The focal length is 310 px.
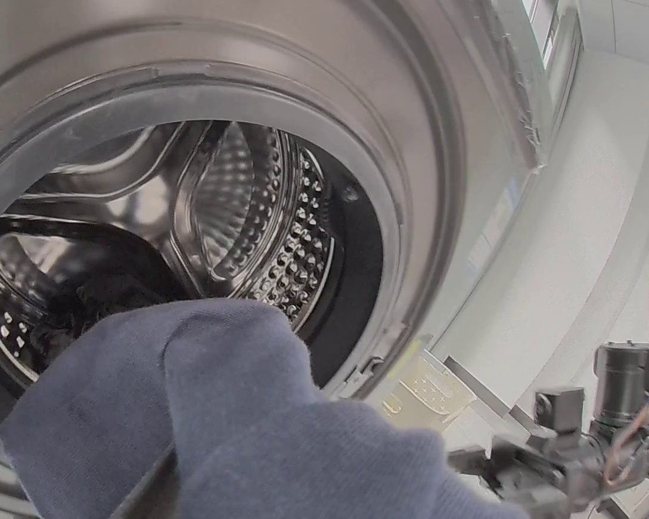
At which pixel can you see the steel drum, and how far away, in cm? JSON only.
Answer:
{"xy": [234, 219], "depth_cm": 48.5}

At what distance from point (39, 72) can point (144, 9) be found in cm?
4.4

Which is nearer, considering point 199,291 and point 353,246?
point 353,246

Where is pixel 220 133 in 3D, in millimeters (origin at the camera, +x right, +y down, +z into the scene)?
(-137, -177, 392)

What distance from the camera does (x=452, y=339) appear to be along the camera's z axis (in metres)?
2.312

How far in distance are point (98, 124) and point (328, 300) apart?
0.844 ft

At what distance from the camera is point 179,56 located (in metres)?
0.094

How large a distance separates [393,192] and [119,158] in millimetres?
315

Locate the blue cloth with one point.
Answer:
[305,491]

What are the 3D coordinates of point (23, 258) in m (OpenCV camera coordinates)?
(-0.400, 0.000, 0.288)

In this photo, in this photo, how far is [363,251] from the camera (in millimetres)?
246

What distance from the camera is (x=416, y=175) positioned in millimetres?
215

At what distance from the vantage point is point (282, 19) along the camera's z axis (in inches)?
4.40

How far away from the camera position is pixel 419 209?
0.237 metres

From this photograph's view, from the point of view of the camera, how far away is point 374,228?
0.213m

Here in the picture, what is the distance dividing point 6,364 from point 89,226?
0.764 ft

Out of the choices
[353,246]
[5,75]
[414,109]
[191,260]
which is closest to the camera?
[5,75]

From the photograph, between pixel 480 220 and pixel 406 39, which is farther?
pixel 480 220

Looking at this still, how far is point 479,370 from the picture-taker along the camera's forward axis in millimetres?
2187
